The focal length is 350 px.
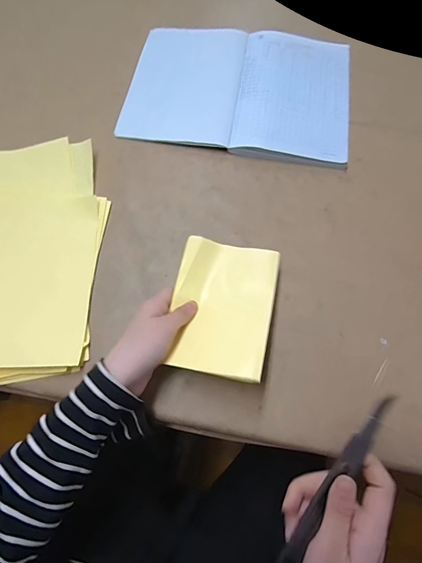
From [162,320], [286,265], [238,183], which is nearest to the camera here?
[162,320]

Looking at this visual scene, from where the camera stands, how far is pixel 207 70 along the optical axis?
55.6 centimetres

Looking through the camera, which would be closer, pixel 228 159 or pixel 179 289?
pixel 179 289

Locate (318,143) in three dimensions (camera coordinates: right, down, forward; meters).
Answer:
(0.154, -0.198, 0.506)

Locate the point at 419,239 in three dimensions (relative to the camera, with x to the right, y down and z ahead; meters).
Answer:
(0.269, -0.054, 0.455)

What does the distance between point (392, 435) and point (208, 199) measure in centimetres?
35.4

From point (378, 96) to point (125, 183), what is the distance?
1.350 feet

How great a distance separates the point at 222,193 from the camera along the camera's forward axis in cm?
48.4

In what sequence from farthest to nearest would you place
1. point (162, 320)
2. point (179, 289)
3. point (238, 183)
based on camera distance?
point (238, 183) > point (179, 289) > point (162, 320)

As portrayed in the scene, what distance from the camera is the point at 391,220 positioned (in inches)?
18.43

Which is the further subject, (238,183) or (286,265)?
(238,183)

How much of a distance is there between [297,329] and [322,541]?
203 mm

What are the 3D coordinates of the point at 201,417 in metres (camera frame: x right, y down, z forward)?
(-0.010, 0.145, 0.376)

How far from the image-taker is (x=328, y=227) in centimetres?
46.6

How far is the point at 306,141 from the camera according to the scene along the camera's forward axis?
20.01 inches

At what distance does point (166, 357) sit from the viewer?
0.352 m

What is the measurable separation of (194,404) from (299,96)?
47.1 centimetres

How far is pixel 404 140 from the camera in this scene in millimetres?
516

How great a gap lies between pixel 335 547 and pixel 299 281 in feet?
0.868

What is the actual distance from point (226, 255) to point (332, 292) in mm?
139

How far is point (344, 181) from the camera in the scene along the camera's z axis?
49.2cm

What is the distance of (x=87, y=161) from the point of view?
0.483m

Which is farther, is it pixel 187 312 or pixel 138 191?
pixel 138 191
